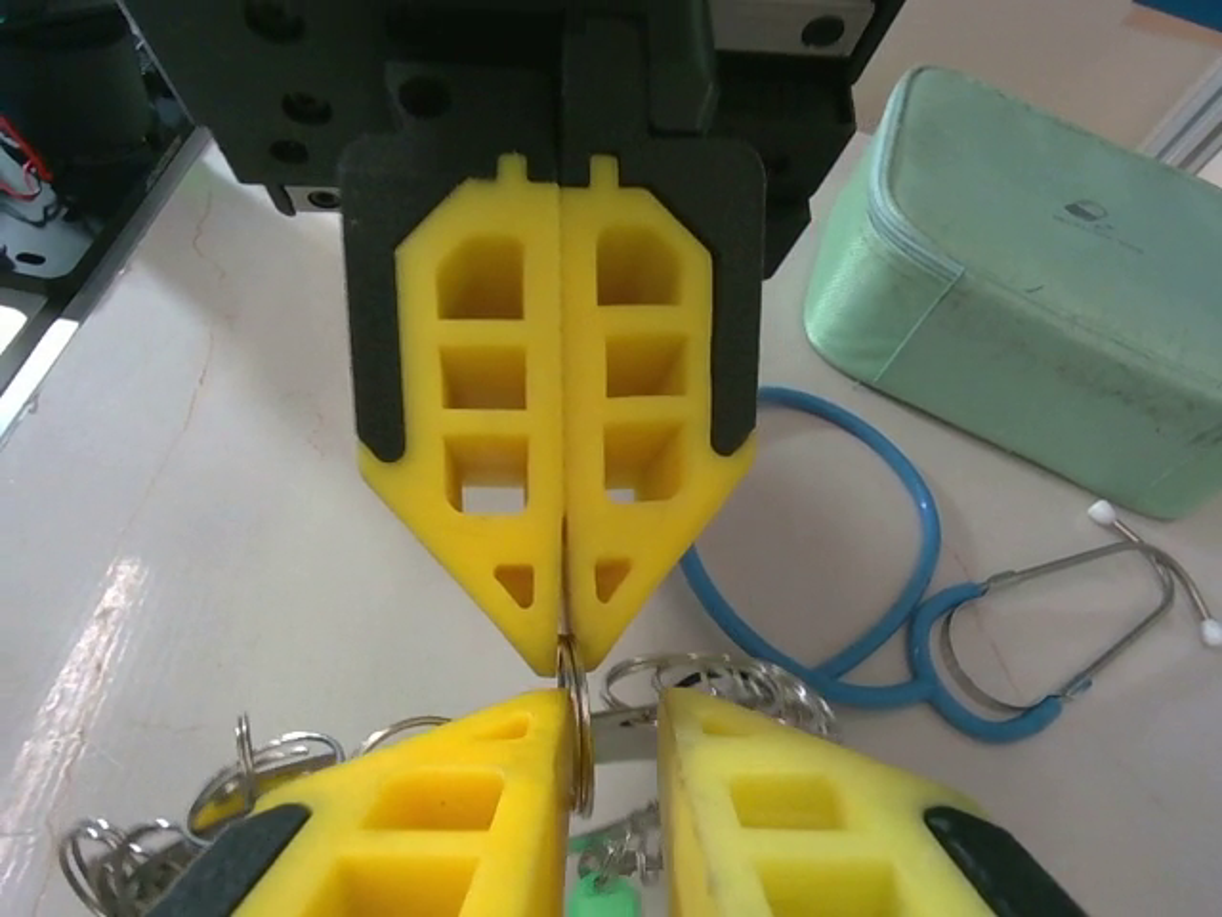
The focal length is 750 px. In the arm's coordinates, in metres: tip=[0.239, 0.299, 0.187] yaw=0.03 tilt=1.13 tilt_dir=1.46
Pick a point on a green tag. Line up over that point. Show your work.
Green tag: pixel (592, 889)
Going straight down, the gripper lands at: (454, 898)
Error right in the image ≈ 0.042 m
Error up in the image ≈ 0.004 m
Image right, in the arm's axes = (cos(yaw), sin(yaw)) = (cos(0.03), sin(0.03)) = (1.000, 0.030)
Image up, in the arm's axes = (-sin(yaw), cos(yaw)) = (-0.030, 1.000)
Move = error right · image right + error up · image up = 0.042 · (1.000, 0.030) + 0.004 · (-0.030, 1.000) = (0.042, 0.005) m
Goal = tip + move = (0.239, 0.299) + (0.042, 0.005) = (0.281, 0.304) m
Distance to move = √(0.042² + 0.005²) = 0.042 m
Lined up before the move (within 0.02 m)? 0.042 ≥ 0.02, so no
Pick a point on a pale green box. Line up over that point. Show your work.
Pale green box: pixel (1016, 277)
Going straight down, the gripper lands at: (454, 898)
Error right in the image ≈ 0.226 m
Error up in the image ≈ 0.260 m
Image right, in the arm's axes = (cos(yaw), sin(yaw)) = (cos(0.03), sin(0.03)) = (1.000, 0.030)
Image up, in the arm's axes = (-sin(yaw), cos(yaw)) = (-0.030, 1.000)
Move = error right · image right + error up · image up = 0.226 · (1.000, 0.030) + 0.260 · (-0.030, 1.000) = (0.218, 0.267) m
Goal = tip + move = (0.239, 0.299) + (0.218, 0.267) = (0.457, 0.566) m
Distance to move = √(0.218² + 0.267²) = 0.345 m
Lined up before the move (within 0.02 m)? 0.345 ≥ 0.02, so no
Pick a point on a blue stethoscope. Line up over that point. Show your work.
Blue stethoscope: pixel (1016, 725)
Going straight down, the gripper lands at: (454, 898)
Error right in the image ≈ 0.221 m
Error up in the image ≈ 0.070 m
Image right, in the arm's axes = (cos(yaw), sin(yaw)) = (cos(0.03), sin(0.03)) = (1.000, 0.030)
Image up, in the arm's axes = (-sin(yaw), cos(yaw)) = (-0.030, 1.000)
Move = error right · image right + error up · image up = 0.221 · (1.000, 0.030) + 0.070 · (-0.030, 1.000) = (0.219, 0.077) m
Goal = tip + move = (0.239, 0.299) + (0.219, 0.077) = (0.458, 0.376) m
Distance to move = √(0.219² + 0.077²) = 0.232 m
Lined up before the move (within 0.02 m)? 0.232 ≥ 0.02, so no
